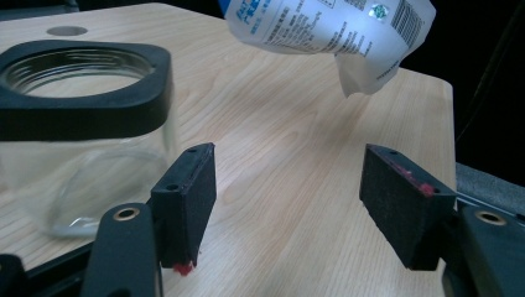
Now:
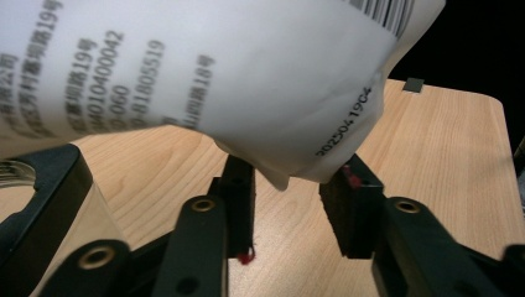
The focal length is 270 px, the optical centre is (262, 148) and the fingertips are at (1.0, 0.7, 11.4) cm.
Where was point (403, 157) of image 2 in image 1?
[376, 114]
